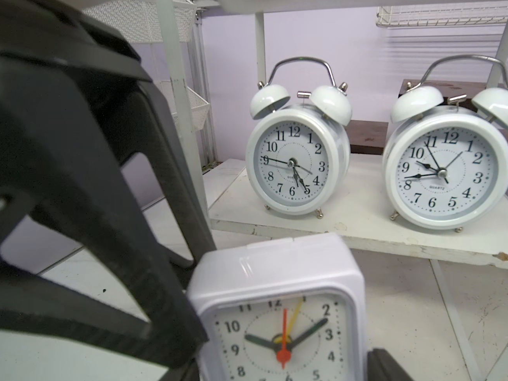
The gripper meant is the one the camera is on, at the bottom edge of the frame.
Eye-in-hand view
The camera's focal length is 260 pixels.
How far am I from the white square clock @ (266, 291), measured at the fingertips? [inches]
1.3 inches.

